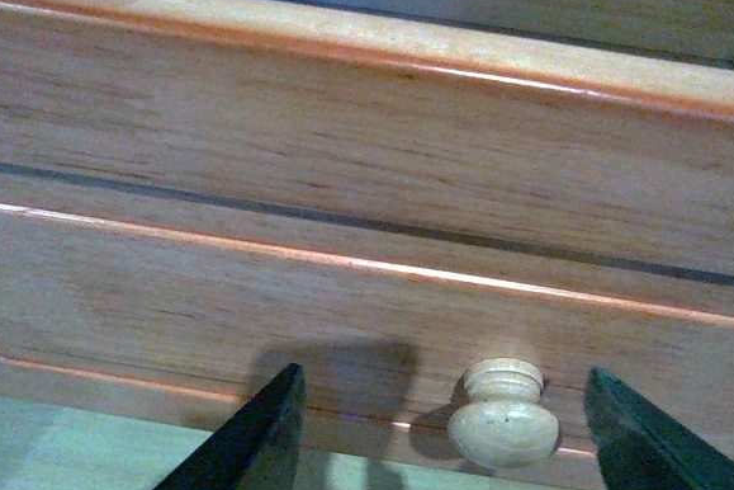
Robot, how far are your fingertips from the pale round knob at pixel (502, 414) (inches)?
0.5 inches
